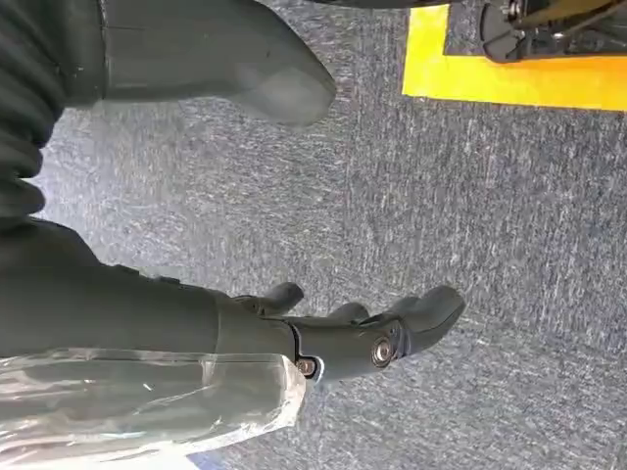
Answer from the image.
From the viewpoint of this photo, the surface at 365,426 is 33.6 inches away.
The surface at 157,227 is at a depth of 45.9 inches.
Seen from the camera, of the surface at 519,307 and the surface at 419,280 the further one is the surface at 419,280.
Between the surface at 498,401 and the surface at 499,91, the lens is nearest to the surface at 499,91.
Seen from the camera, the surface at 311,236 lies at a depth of 32.6 inches.
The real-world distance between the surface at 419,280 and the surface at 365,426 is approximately 14.1 inches.
